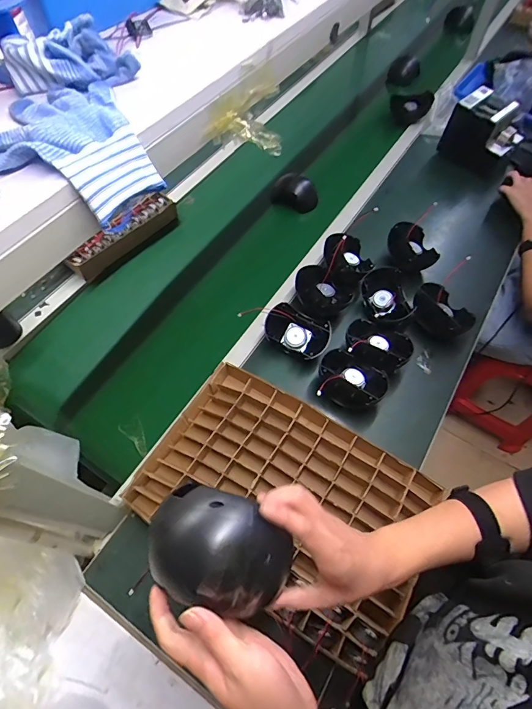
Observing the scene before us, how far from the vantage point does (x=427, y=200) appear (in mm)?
995

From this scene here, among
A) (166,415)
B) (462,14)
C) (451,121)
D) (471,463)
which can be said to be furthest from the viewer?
(462,14)

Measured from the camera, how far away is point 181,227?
1.034 m

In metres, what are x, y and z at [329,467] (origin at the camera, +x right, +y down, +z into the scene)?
(0.109, 0.194, 0.656)

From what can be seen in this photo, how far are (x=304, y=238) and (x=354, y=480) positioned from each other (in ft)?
2.425

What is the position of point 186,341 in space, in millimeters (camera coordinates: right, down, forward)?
(-180, -30, 871)

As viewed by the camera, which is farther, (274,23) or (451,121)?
(451,121)

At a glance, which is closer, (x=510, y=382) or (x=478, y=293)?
(x=478, y=293)

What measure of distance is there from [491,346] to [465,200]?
417 millimetres

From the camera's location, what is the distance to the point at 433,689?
0.319 meters

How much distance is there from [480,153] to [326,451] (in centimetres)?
95.8

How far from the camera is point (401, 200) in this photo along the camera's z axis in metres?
1.011

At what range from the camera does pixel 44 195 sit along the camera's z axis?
1.038ft

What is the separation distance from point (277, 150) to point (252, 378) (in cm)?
40.4

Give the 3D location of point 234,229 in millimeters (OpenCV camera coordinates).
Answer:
(-85, -336, 1032)

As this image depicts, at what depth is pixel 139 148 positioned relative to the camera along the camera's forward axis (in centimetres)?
35.7

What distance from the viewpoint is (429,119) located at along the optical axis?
3.887ft

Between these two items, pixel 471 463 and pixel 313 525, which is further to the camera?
pixel 471 463

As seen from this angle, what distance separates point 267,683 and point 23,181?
431 mm

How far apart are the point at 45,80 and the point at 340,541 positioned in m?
0.546

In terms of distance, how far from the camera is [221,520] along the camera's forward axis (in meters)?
0.315

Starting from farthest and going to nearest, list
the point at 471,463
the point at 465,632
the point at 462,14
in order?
the point at 462,14, the point at 471,463, the point at 465,632

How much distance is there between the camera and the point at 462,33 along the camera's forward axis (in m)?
1.642
